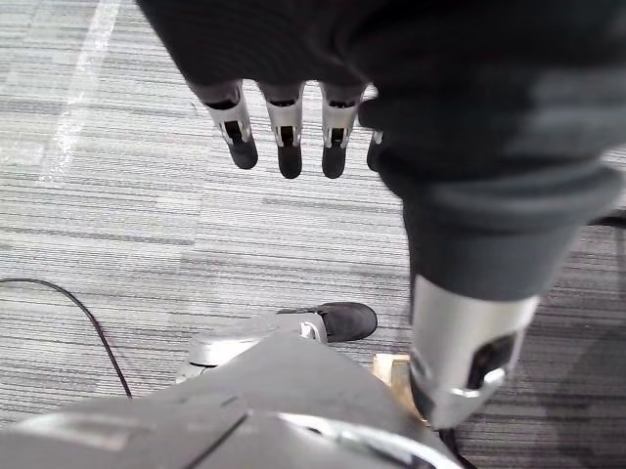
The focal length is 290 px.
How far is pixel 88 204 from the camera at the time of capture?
1.889 ft

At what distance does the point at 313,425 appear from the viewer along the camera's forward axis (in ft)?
0.326

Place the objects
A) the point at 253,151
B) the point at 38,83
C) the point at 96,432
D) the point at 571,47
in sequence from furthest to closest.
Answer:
the point at 38,83 > the point at 253,151 > the point at 96,432 > the point at 571,47

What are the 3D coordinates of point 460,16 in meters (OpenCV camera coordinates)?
(0.021, -0.035, 0.045)

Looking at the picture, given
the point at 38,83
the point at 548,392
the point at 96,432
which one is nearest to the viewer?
the point at 96,432

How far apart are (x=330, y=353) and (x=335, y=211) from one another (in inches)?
14.29

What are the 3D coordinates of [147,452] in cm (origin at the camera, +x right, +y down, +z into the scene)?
(-5.0, 6.0, 8.4)

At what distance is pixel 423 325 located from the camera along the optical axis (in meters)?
0.082

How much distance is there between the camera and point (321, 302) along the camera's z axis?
53.8cm

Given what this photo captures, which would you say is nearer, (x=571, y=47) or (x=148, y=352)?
(x=571, y=47)

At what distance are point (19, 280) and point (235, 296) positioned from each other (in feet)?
1.331

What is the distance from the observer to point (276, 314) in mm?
520

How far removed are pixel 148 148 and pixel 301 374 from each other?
612 millimetres

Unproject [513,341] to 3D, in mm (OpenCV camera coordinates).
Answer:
(50, 25, 77)

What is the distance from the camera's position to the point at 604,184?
0.054 m

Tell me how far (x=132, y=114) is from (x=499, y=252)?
29.56 inches

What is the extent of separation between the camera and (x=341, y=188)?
586 millimetres

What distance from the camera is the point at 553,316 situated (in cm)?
54.0

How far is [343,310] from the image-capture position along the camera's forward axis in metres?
0.519

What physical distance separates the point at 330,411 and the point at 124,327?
0.556m

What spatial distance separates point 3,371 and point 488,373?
77.2cm

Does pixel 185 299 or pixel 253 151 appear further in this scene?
pixel 185 299

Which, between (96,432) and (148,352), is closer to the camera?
(96,432)
